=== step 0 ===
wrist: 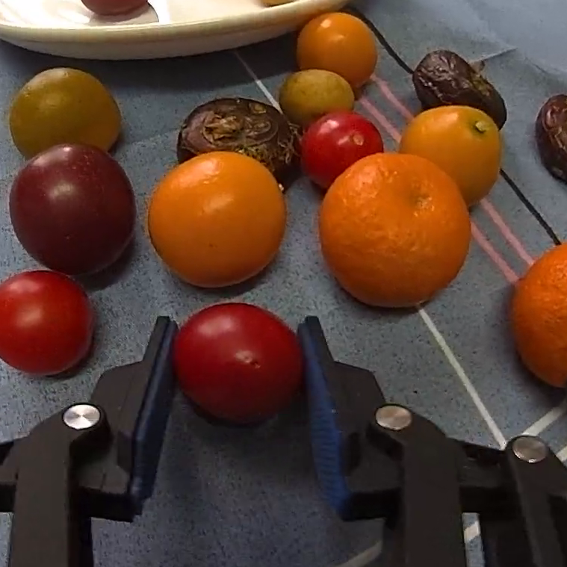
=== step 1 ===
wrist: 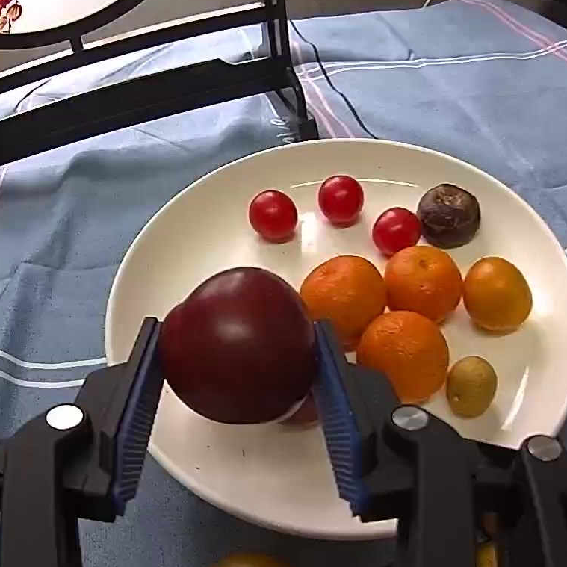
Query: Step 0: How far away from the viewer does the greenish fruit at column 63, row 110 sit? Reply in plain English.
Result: 5.7 inches from the camera.
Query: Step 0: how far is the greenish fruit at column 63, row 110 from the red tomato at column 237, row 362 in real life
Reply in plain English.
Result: Estimated: 4.0 inches.
